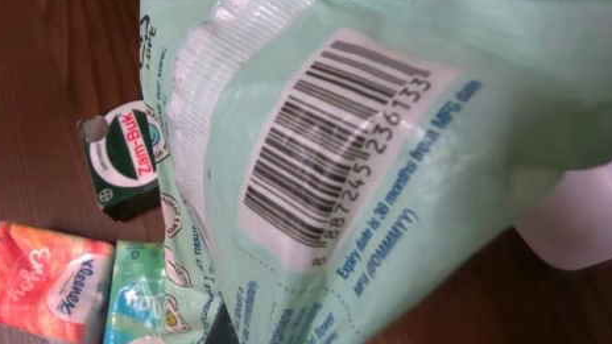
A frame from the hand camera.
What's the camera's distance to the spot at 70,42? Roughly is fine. The spot at 70,42 sits 30 cm from the camera.
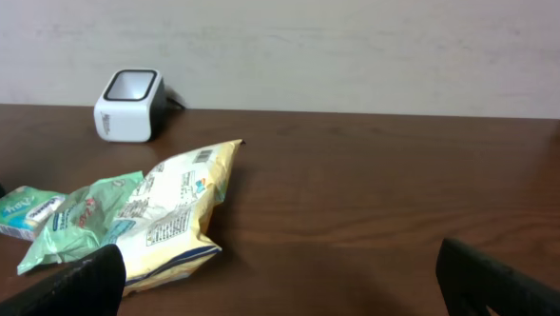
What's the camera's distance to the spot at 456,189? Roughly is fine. The spot at 456,189 sits 40 cm from the camera.
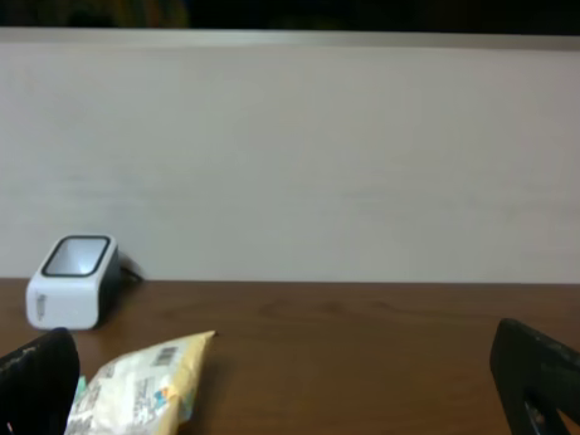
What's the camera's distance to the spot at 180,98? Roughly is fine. The spot at 180,98 sits 57 cm from the camera.
